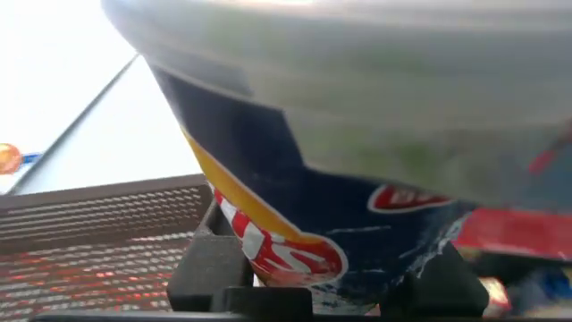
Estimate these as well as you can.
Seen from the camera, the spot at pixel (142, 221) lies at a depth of 38.3 cm.
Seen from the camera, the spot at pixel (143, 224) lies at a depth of 38.5 cm.
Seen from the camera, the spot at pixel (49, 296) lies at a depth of 35.5 cm.
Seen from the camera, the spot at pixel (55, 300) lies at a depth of 35.2 cm.
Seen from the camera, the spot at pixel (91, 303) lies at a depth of 34.7 cm.
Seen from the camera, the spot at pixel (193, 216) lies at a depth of 38.0 cm.
